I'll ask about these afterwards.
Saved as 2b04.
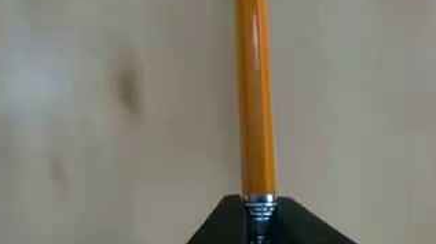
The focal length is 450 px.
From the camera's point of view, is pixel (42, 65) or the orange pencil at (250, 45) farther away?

Pixel (42, 65)

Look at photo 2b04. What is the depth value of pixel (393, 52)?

184 mm

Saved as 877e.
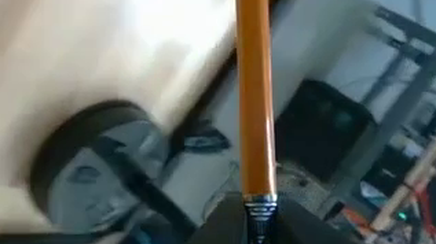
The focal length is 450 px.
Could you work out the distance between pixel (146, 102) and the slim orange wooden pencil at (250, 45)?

317 mm

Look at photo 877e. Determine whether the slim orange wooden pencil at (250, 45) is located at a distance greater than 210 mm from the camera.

Nope

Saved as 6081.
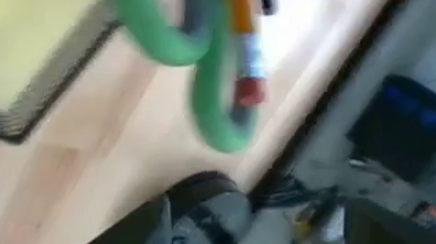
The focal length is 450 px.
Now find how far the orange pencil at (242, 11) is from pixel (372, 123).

2730 mm

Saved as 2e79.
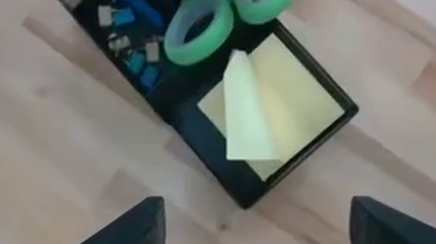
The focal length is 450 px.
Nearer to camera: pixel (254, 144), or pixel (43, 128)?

Pixel (254, 144)

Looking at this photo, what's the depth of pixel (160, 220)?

94 mm

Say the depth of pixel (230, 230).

341 mm

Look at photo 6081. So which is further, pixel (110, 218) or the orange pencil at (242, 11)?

Pixel (110, 218)

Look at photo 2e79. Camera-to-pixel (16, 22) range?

367 mm

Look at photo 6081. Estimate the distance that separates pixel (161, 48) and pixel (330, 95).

382 mm

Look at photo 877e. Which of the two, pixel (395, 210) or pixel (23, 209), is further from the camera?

Pixel (395, 210)

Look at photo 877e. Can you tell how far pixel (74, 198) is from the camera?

369 mm

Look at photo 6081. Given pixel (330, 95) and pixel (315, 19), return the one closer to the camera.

Pixel (315, 19)

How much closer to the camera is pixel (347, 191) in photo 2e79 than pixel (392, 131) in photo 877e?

2461 mm

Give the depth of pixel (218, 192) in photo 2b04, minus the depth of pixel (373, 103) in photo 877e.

-2850 mm

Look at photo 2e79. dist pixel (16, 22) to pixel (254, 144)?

222 mm

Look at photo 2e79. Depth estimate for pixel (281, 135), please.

321 mm

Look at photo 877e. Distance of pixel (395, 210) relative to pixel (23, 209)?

2901 mm

